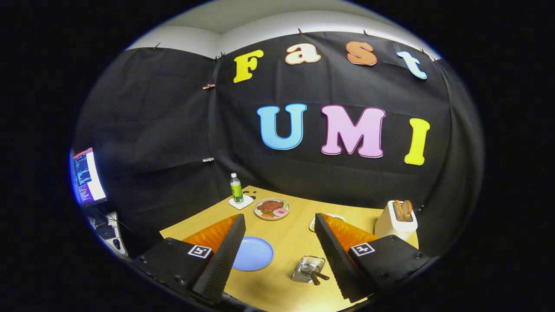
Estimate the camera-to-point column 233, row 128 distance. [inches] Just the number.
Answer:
39.9
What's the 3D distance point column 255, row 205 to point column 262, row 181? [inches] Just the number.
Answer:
11.9
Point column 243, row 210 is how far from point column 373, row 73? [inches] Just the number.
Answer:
45.3
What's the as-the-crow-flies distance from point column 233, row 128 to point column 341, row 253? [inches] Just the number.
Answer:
42.8
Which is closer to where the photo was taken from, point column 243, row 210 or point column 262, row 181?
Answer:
point column 243, row 210
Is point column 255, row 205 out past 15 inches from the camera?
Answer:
Yep
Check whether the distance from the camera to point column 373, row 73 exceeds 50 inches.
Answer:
Nope
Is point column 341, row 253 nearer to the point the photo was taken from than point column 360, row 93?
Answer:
Yep
